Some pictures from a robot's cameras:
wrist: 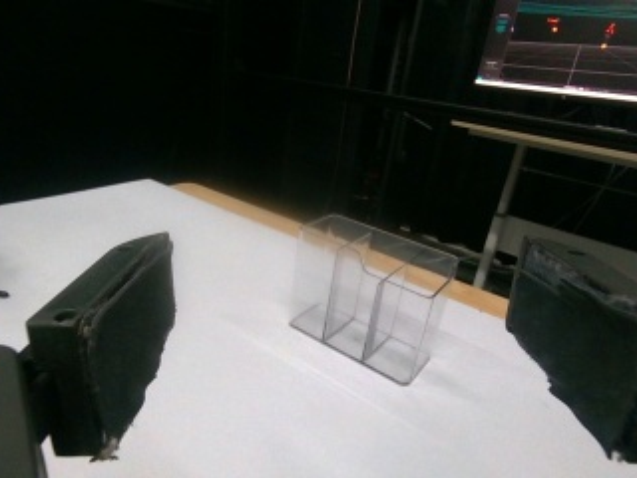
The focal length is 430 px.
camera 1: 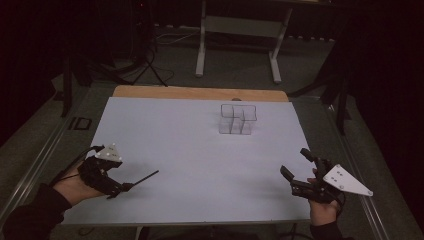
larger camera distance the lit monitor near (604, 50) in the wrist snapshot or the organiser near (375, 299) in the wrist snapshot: The lit monitor
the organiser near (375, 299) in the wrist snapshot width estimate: 129 millimeters
